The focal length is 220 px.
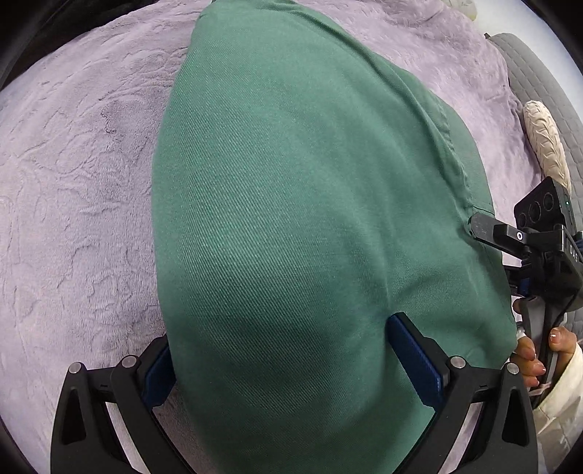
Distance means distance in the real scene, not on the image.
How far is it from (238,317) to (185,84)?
0.302 ft

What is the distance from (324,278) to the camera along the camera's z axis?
7.6 centimetres

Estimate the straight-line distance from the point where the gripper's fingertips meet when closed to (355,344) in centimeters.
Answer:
5.1

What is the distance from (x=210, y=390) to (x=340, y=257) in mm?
68

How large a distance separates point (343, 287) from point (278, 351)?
33mm

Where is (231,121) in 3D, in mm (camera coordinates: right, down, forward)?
(-21, -43, 67)

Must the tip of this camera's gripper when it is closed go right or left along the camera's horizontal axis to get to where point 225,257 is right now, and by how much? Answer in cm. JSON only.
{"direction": "left", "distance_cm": 1.9}

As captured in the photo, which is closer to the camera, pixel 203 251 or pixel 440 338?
pixel 203 251

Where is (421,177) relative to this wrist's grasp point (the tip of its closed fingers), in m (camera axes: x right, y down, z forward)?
(0.093, -0.085, 0.009)

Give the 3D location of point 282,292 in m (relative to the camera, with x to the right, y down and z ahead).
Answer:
(-0.003, 0.014, 0.067)

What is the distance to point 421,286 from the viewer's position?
126 mm

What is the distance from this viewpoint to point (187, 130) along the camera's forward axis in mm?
66

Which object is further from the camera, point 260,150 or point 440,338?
point 440,338

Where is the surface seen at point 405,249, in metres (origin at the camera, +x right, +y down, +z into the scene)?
(0.067, 0.002, 0.124)

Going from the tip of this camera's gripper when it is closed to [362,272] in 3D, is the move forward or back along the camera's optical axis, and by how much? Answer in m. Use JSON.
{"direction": "back", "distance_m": 0.041}

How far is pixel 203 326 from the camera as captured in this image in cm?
6.3

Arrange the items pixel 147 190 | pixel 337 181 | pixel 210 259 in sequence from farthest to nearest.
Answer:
pixel 147 190, pixel 337 181, pixel 210 259

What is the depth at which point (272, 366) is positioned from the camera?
67mm

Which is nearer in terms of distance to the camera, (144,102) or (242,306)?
(242,306)

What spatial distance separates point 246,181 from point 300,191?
1.8 cm

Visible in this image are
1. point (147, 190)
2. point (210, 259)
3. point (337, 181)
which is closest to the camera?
point (210, 259)

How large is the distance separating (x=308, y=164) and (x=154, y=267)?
94 mm

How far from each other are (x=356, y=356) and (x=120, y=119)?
7.75 inches

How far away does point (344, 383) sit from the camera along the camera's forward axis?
0.082 meters

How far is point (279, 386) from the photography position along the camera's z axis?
68 millimetres

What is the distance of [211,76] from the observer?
0.221 ft

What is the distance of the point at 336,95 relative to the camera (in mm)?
96
